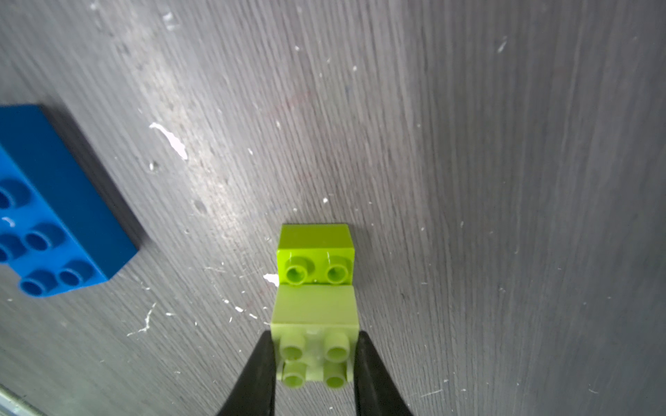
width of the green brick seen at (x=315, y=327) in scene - 31mm
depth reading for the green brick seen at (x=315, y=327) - 82mm
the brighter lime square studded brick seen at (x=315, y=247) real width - 31mm
